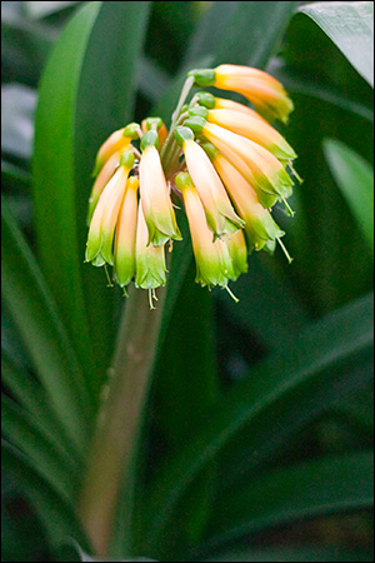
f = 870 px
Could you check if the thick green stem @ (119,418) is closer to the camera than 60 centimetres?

Yes

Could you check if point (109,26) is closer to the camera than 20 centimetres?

No

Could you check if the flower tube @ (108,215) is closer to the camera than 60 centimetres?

Yes

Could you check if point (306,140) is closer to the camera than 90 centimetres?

Yes

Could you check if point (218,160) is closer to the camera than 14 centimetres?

No

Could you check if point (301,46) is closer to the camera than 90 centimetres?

Yes

